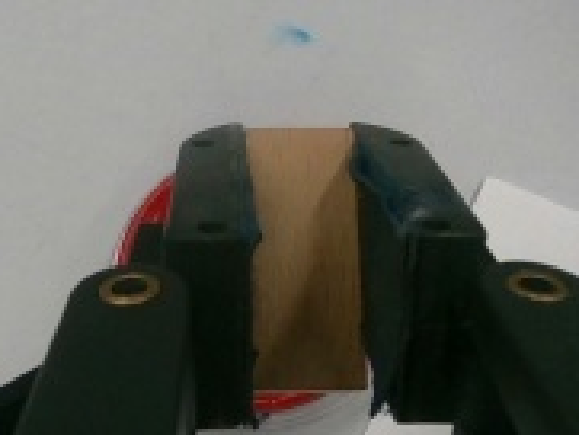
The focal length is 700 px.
How far is pixel x=135, y=174 from where the picture was taken, in cm?
I'd estimate 22 cm.
Estimate how far from the lens pixel x=212, y=327 is. [cm]
Approximately 8 cm.
how far is pixel x=334, y=331 from pixel x=71, y=139 in real life
[cm]
That's roughly 15 cm.
I'd like the distance from the camera to pixel x=81, y=142. [cm]
Maybe 22 cm.
